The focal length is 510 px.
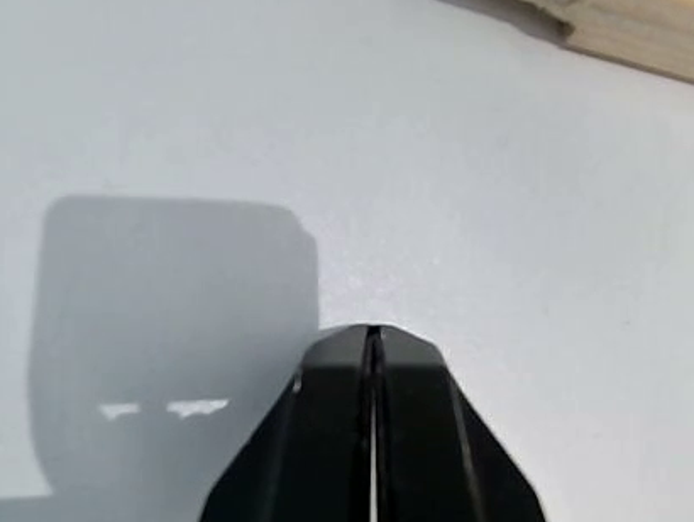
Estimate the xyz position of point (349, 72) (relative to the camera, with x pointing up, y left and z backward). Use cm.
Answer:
(4.0, -0.1, -11.4)

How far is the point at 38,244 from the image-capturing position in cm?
9.7

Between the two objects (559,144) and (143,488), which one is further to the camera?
(559,144)

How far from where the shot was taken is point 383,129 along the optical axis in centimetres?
11.3

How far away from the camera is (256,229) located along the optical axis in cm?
10.4

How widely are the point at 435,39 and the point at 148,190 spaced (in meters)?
0.070

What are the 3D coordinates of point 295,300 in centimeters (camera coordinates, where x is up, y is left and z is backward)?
(-0.8, 1.0, -10.2)

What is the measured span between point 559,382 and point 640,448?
0.92 inches

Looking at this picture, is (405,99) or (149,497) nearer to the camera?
(149,497)

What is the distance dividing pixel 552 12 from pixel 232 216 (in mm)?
84

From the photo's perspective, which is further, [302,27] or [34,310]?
[302,27]

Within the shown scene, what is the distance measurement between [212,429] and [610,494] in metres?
0.083

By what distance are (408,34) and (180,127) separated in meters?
0.053

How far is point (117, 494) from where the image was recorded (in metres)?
0.088

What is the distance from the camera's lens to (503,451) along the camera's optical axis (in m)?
0.065

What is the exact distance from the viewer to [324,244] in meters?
0.106

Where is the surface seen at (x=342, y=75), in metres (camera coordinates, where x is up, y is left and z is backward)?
(0.039, 0.001, -0.114)

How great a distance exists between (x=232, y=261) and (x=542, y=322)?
0.218 ft

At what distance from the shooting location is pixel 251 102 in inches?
4.33

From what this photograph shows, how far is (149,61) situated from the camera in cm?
10.9

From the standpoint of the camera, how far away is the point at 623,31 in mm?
118
